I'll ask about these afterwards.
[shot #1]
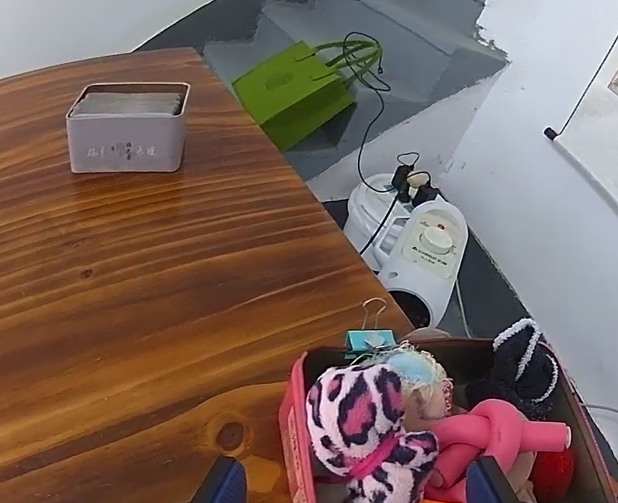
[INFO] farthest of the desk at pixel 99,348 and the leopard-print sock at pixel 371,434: the desk
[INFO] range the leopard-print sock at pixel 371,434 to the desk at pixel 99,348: 7.4 in
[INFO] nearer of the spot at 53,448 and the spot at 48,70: the spot at 53,448
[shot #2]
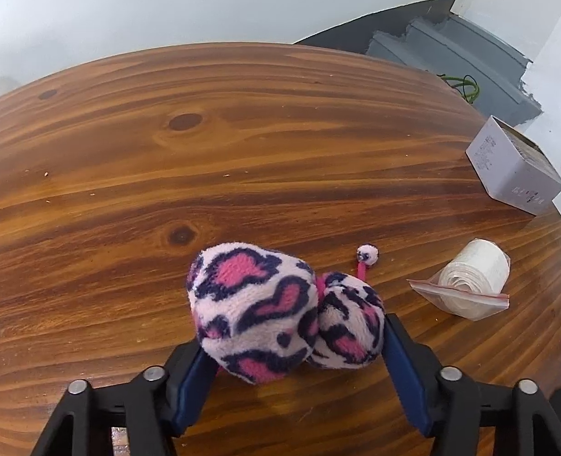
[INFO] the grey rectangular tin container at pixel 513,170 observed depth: 7.8 in
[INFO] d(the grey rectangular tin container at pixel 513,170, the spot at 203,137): 11.1 in
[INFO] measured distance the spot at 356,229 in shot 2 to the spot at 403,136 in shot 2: 5.8 in
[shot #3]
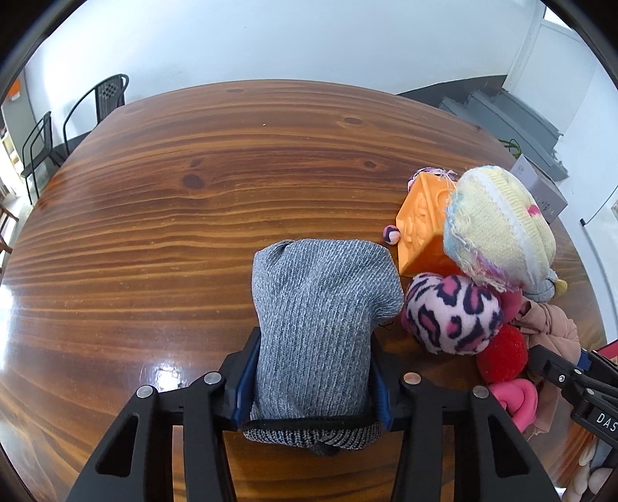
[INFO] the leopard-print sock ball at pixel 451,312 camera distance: 3.7 in
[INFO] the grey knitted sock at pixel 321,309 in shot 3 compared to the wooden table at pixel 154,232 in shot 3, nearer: the grey knitted sock
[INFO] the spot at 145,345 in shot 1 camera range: 10.4 in
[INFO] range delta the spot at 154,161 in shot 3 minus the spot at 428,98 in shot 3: -41.7 in
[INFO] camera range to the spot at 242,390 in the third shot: 2.8 in
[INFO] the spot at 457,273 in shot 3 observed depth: 5.2 in
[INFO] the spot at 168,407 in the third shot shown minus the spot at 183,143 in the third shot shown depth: -6.2 in
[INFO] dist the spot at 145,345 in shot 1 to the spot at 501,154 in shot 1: 48.4 in
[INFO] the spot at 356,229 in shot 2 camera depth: 6.8 in
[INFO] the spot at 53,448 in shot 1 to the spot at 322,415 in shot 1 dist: 6.4 in
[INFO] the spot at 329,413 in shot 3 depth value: 2.8 in
